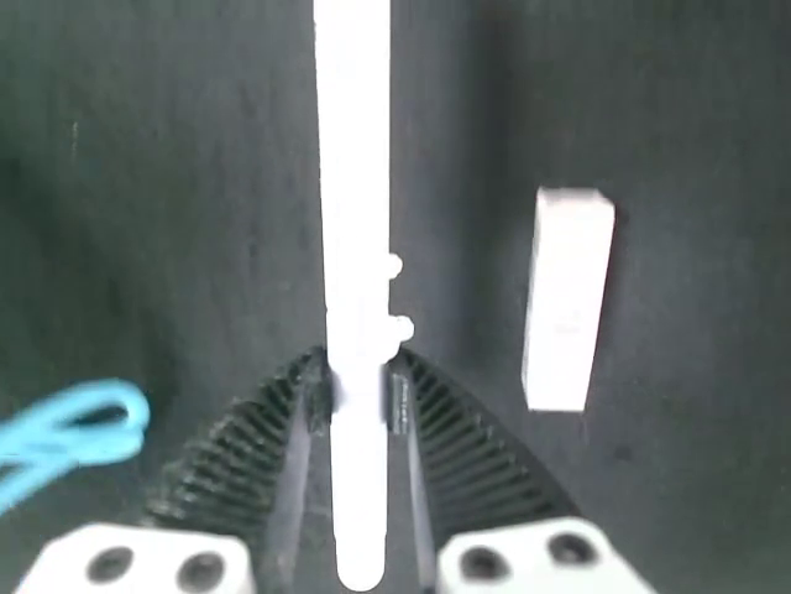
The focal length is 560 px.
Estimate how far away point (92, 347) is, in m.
0.181
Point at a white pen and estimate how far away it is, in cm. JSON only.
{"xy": [352, 186], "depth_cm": 10.9}
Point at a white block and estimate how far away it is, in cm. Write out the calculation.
Pixel: (567, 298)
Edges: (557, 412), (577, 188)
Size in pixels = sqrt((577 - 557)**2 + (412 - 188)**2) = 225 px
Real size ~ 6.2 cm
Depth = focal length * real size / size in pixels = 560 * 6.2 / 225 = 15.4 cm
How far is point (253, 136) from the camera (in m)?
0.149
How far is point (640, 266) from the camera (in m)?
0.157
